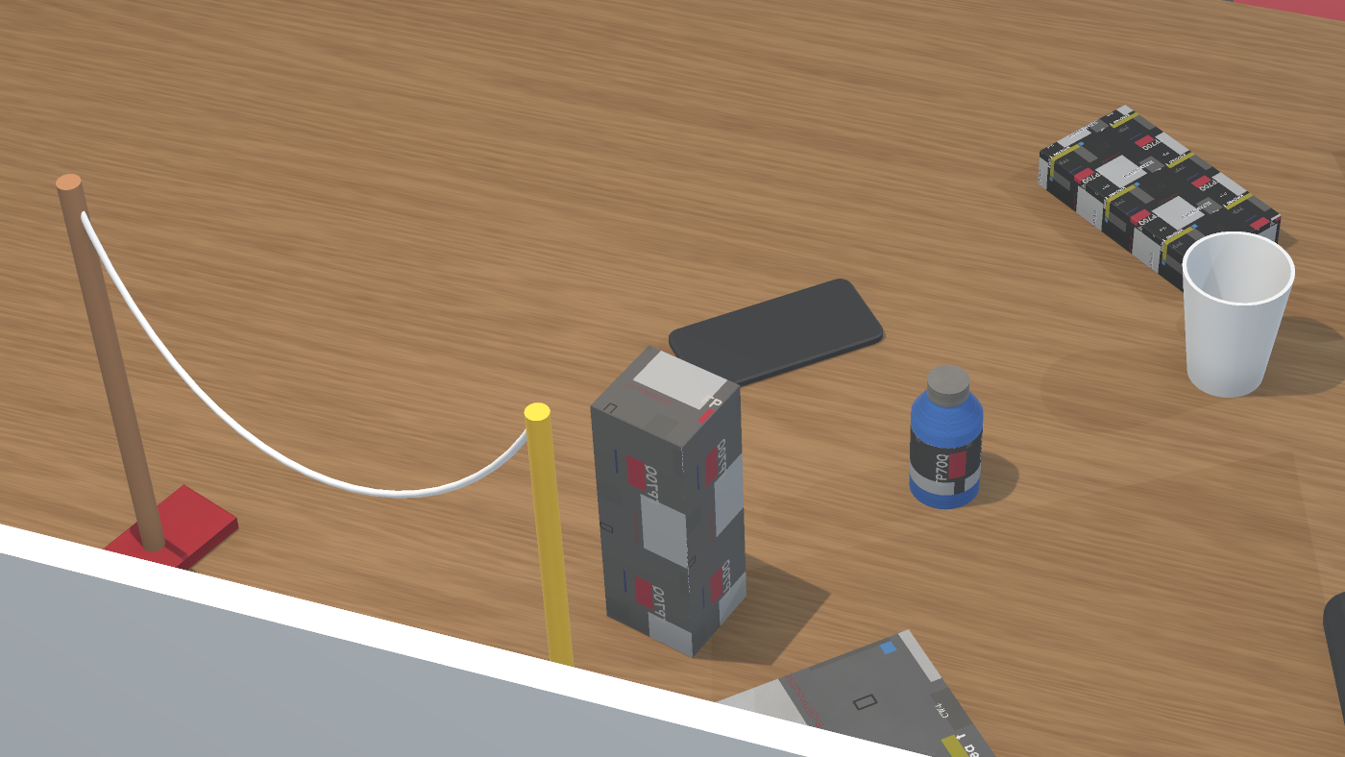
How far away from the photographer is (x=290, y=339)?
2.279 m

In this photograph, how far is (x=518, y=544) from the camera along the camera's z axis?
2.114 metres

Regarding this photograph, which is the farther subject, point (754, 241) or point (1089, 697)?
point (754, 241)

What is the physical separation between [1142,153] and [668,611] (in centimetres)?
61.2

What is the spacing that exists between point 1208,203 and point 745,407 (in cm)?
41.1

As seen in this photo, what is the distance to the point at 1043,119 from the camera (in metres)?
2.439

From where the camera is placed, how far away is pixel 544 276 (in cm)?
232.1

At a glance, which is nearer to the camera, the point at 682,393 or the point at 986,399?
the point at 682,393

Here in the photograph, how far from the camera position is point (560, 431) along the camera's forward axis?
7.201ft

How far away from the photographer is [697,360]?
223.3cm

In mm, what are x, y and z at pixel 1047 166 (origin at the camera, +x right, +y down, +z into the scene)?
(303, -171, 2355)

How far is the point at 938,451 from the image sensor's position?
2.082m

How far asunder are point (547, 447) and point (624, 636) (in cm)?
40.4

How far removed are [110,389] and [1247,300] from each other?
84.6 cm

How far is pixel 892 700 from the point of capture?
1963 millimetres

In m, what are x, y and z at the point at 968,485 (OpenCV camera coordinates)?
(0.215, 0.078, 2.113)

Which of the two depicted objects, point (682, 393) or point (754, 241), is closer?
point (682, 393)

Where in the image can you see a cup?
(1233, 309)
